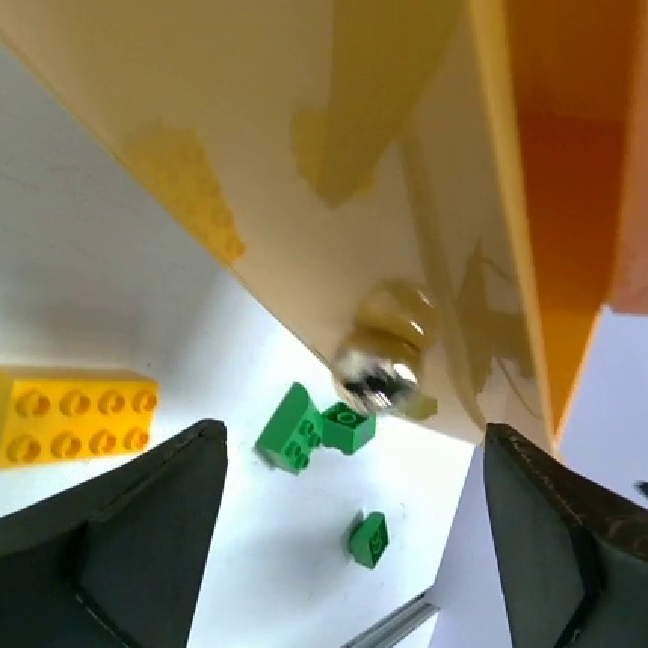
**True or false: from the camera, it is false that the small green brick at column 289, row 437 is right of the yellow-orange brick at column 33, row 414? Answer in JSON.**
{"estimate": "false"}

**If the yellow-orange brick at column 33, row 414 were pushed directly away from the centre of the photo, which way would it move in the image, right or left? Answer in JSON.**
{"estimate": "left"}

**Would the yellow-orange brick at column 33, row 414 need a longer hook than the small green brick at column 289, row 437 to pull it in to the camera? Answer in JSON.**
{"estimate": "no"}

